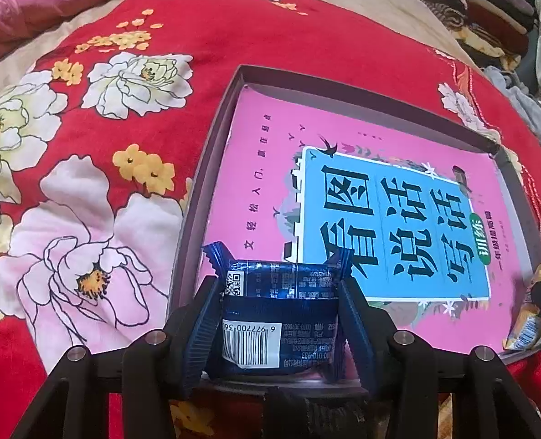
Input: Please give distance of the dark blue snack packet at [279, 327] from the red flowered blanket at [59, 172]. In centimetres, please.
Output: Looks like 16.8 centimetres.
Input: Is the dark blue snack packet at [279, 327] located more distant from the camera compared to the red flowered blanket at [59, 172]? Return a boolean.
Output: False
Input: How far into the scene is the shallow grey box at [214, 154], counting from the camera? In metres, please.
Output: Roughly 0.175 metres from the viewpoint.
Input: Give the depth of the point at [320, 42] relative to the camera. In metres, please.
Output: It's about 0.318 metres away.
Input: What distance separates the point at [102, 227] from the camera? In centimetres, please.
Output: Approximately 16.3 centimetres.
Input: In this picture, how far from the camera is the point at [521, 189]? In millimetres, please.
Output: 210 millimetres.
